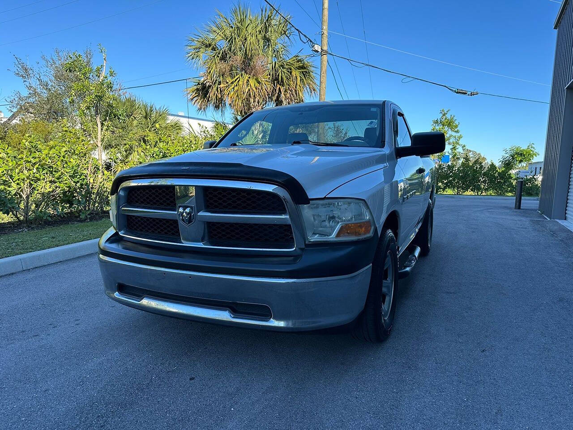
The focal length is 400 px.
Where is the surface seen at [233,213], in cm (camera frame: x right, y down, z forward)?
(-29, -1, 217)

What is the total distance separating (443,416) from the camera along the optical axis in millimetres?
2023

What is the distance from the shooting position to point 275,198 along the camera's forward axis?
211 cm

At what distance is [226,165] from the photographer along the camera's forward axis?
2.22 meters

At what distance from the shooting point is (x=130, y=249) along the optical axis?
2.49 m

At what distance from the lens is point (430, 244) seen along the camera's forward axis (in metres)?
6.09

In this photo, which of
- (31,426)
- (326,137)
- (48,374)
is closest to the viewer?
(31,426)

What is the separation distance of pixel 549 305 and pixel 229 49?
12760 millimetres

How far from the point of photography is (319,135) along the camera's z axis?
352cm

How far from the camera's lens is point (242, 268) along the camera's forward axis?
2.06 m

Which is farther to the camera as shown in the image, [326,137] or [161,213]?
[326,137]

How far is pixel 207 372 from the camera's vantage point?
2.45 m

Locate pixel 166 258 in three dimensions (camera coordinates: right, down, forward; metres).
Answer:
(-0.69, 0.25, 2.28)

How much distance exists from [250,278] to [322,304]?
403 millimetres

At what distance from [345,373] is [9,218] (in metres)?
7.00

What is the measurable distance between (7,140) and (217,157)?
20733mm

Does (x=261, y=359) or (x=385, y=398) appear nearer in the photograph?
(x=385, y=398)

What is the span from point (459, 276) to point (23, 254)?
5.21m

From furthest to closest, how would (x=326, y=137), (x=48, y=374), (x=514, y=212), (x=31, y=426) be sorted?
(x=514, y=212) > (x=326, y=137) > (x=48, y=374) > (x=31, y=426)

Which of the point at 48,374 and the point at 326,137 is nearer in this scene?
the point at 48,374

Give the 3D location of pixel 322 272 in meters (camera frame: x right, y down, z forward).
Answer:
(0.18, 0.29, 2.03)

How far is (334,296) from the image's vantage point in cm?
209

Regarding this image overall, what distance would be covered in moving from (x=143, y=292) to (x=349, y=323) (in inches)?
48.9
